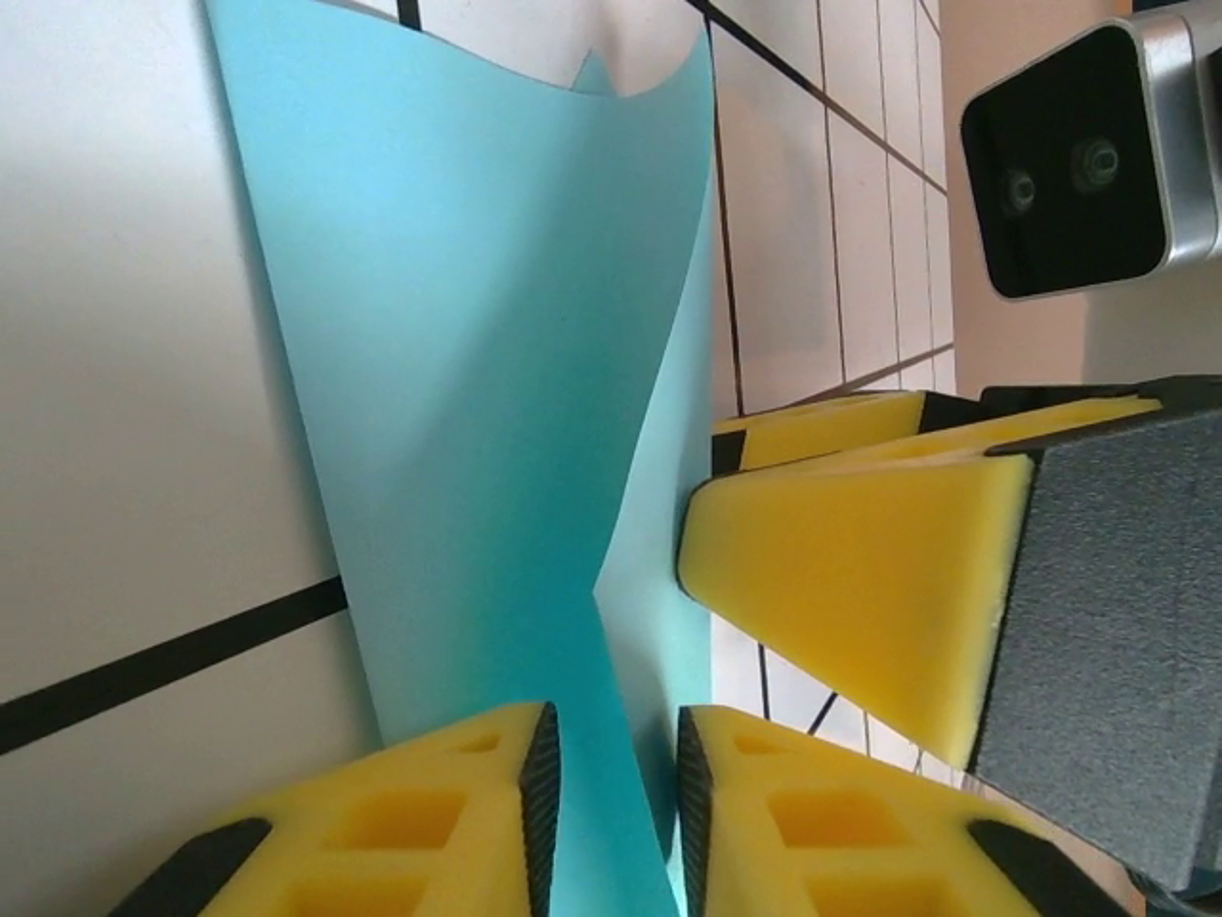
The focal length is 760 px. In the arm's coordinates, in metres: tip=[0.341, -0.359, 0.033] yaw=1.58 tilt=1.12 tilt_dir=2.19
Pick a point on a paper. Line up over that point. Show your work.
Paper: at (482, 230)
Spot straight below the gripper: (597, 734)
Error right in the image ≈ -0.002 m
Error up in the image ≈ 0.068 m
Image right, in the arm's axes = (cos(yaw), sin(yaw)) = (cos(1.58), sin(1.58)) = (-0.009, 1.000)
Image up, in the arm's axes = (-sin(yaw), cos(yaw)) = (-1.000, -0.009)
Move = error right × image right + error up × image up = -0.002 × (-0.009, 1.000) + 0.068 × (-1.000, -0.009) = (-0.068, -0.003) m
Goal = tip + move = (0.341, -0.359) + (-0.068, -0.003) = (0.273, -0.362) m
Distance to move = √((-0.068)² + (-0.003)²) = 0.068 m
Lined up already (within 0.02 m)? 0.068 ≥ 0.02, so no
